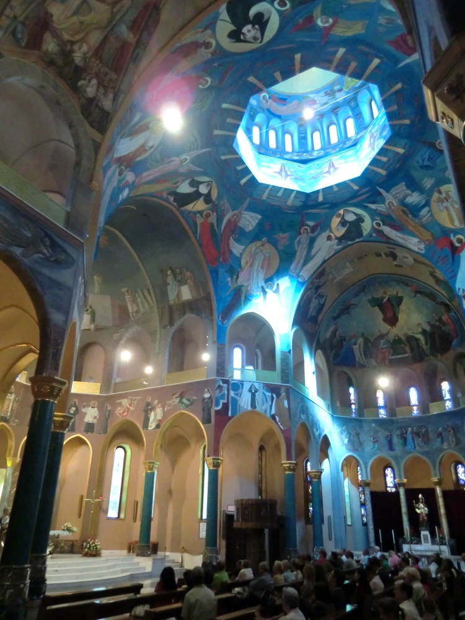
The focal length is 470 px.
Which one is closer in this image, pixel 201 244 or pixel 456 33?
pixel 456 33

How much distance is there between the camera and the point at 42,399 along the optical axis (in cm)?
916

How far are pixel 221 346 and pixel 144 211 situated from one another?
20.7 ft

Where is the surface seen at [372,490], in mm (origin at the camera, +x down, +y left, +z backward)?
(10209, -7924, -26875)

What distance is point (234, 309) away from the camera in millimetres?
20438

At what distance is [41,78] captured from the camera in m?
10.6

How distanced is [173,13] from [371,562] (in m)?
13.6

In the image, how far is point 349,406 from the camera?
27.4 meters

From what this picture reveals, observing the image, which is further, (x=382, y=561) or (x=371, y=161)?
(x=371, y=161)

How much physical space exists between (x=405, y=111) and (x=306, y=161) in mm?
5690

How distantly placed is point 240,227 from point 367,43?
8323 mm

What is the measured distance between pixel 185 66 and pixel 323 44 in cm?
451

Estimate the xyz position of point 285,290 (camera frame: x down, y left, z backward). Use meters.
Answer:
(-0.90, -2.44, -21.81)

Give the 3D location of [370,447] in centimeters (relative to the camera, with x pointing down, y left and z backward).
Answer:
(763, -763, -2623)

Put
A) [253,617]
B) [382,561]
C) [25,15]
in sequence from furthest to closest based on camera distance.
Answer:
[382,561] → [25,15] → [253,617]

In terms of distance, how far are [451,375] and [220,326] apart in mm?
13753

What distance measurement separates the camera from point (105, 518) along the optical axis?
1984 cm

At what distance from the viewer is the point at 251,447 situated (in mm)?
21562

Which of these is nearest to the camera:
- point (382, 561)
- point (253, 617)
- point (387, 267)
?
point (253, 617)

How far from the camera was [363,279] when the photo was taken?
2477 cm

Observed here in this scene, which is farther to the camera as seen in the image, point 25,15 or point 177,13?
point 177,13

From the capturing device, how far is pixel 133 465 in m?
21.4

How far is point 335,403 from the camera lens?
87.7 ft
